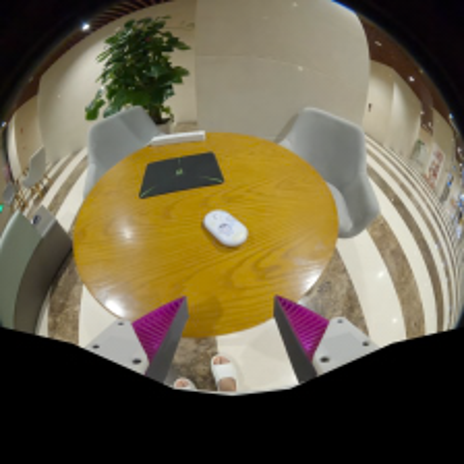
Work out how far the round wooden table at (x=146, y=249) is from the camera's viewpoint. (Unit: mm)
about 354 millimeters
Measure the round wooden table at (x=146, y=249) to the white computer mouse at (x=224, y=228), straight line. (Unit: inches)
about 6.9 inches
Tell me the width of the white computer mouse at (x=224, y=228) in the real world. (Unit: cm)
about 5.6 centimeters
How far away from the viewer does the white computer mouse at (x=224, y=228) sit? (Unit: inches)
about 14.3 inches
